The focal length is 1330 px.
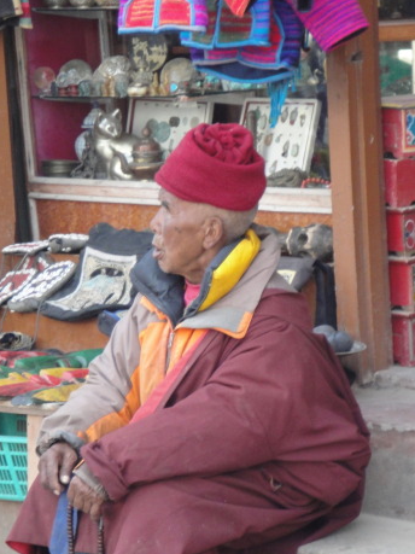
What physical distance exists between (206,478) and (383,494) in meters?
0.90

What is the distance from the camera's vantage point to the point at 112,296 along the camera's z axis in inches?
215

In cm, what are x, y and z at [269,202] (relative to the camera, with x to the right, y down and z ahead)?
(25, -30, 541)

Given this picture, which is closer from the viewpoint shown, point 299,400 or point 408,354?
point 299,400

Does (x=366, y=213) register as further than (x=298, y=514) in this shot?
Yes

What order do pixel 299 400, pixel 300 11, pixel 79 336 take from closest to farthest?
pixel 299 400 → pixel 300 11 → pixel 79 336

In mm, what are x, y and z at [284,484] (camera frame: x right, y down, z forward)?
(208, 563, 3588)

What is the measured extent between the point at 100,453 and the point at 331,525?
781 millimetres

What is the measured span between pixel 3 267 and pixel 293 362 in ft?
9.24

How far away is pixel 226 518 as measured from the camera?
344cm

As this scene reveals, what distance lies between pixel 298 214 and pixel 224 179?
163 centimetres

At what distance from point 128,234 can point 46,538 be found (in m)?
2.20

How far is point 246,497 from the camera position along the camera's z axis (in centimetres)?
352

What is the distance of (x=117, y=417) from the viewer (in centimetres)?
383

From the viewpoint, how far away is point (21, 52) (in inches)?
244

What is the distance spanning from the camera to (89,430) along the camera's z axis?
3749 millimetres

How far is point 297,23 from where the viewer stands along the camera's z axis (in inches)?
185

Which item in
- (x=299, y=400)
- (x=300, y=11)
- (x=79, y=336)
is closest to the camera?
(x=299, y=400)

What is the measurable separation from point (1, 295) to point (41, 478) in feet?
7.66

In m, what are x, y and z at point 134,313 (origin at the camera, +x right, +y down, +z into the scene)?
(-0.22, 0.11, 3.93)

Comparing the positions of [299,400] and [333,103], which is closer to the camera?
[299,400]

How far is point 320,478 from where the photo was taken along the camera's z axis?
142 inches

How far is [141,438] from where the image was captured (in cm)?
342
